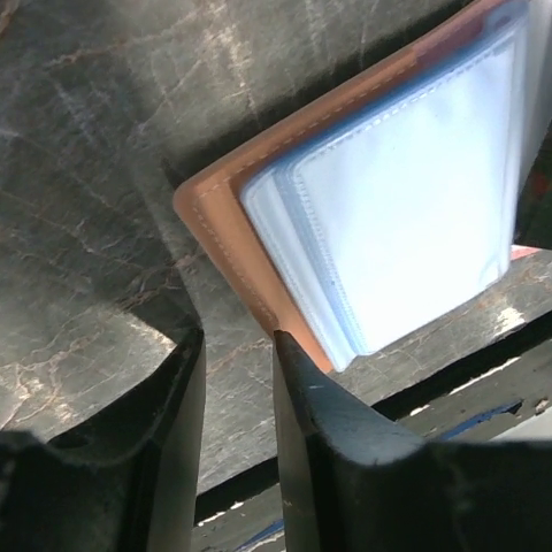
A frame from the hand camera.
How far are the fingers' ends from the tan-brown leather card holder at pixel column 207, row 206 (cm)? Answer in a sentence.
The gap from the gripper tips to the tan-brown leather card holder at pixel column 207, row 206 is around 5.2 cm.
